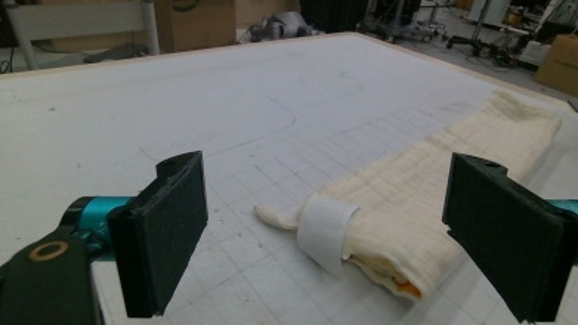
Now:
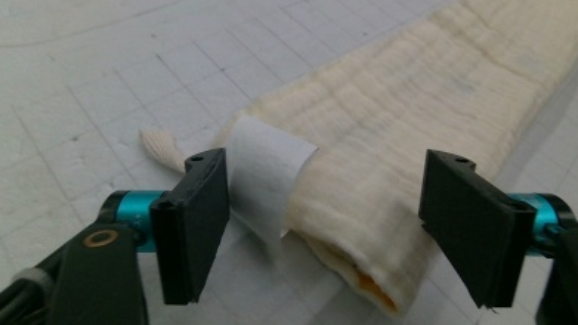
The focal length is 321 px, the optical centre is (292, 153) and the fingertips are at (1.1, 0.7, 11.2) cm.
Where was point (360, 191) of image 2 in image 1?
[390, 231]
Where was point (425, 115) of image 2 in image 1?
[428, 195]
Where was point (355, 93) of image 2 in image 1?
[382, 183]
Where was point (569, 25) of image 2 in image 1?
[526, 141]
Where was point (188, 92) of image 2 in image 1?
[277, 186]
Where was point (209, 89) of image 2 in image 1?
[289, 185]
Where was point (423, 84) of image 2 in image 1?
[425, 178]
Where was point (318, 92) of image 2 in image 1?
[359, 182]
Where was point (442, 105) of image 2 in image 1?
[440, 190]
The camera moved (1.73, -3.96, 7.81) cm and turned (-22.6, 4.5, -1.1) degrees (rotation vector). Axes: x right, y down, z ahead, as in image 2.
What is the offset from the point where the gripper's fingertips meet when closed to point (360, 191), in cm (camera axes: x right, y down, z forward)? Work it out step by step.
In image 1: (390, 231)
Lens distortion: small
Without the rotation = (390, 231) rotated by (22.6, -4.5, 1.1) degrees = (361, 104)
Shift in y = 104 - 191 = -87 px
Pixels from centre = 104 - 153 = -49 px
Depth = (focal length * move down - pixels from centre * move ahead) / shift = (321 * (-3.96) - (-49) * 7.81) / (-87) = (-1271.16 - (-382.69)) / (-87) = -888.47 / (-87) = 10.2 cm
Right of the camera = (x - centre x) * depth / focal length = (360 - 292) * 10.2 / 321 = 2.2 cm
Down from the camera = (y - centre y) * depth / focal length = (191 - 153) * 10.2 / 321 = 1.2 cm
From the fingertips = (right, down, depth) - fingertips = (2.2, 1.2, 10.2) - (1.1, 0.7, 11.2) = (1.1, 0.5, -1.0) cm
Between the fingers? yes
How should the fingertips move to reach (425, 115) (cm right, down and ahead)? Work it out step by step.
In image 1: (428, 195)
Lens distortion: small
Without the rotation = (428, 195) rotated by (22.6, -4.5, 1.1) degrees = (402, 69)
Shift in y = 69 - 115 = -46 px
Pixels from centre = 69 - 153 = -84 px
Depth = (focal length * move down - pixels from centre * move ahead) / shift = (321 * (-3.96) - (-84) * 7.81) / (-46) = (-1271.16 - (-656.04)) / (-46) = -615.12 / (-46) = 13.4 cm
Right of the camera = (x - centre x) * depth / focal length = (425 - 292) * 13.4 / 321 = 5.6 cm
Down from the camera = (y - centre y) * depth / focal length = (115 - 153) * 13.4 / 321 = -1.6 cm
From the fingertips = (right, down, depth) - fingertips = (5.6, -1.6, 13.4) - (1.1, 0.7, 11.2) = (4.5, -2.3, 2.2) cm
Between the fingers? no
